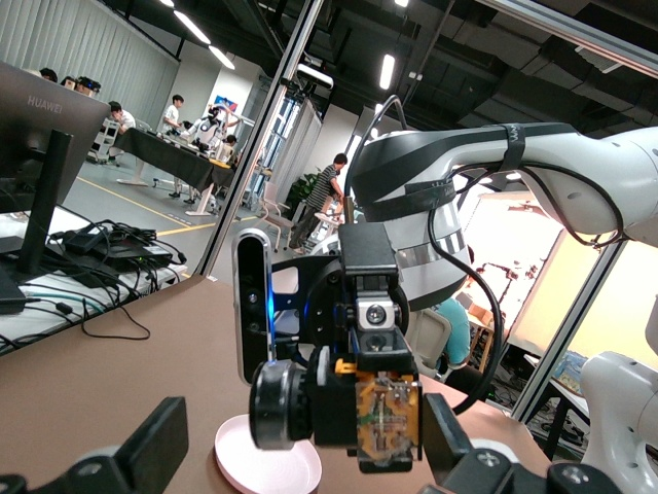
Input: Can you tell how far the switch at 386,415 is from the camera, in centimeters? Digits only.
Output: 15.6
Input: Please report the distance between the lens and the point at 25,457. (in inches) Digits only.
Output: 19.3
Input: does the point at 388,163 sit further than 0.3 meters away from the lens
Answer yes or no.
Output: Yes.
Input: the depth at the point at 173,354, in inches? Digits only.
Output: 33.3
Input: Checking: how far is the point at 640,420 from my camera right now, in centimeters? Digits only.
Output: 61.5
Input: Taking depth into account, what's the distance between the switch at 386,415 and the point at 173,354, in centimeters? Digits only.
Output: 79.3
